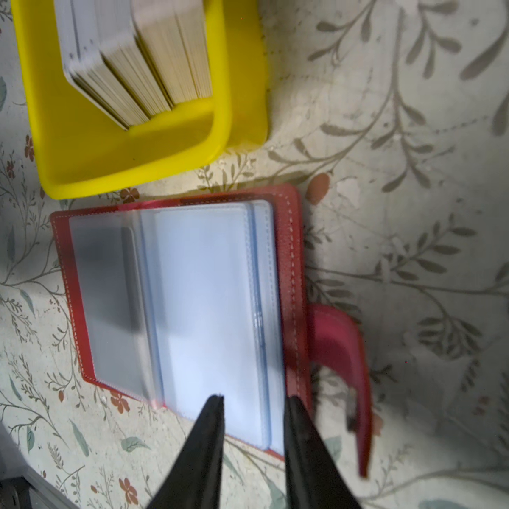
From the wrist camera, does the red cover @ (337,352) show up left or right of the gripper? right
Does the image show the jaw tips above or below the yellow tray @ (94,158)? below
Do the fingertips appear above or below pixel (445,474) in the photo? above
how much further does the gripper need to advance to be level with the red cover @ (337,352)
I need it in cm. 1.2
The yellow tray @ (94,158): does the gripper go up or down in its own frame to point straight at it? up
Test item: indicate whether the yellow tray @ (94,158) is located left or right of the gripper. left
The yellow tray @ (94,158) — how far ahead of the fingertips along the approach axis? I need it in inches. 2.7
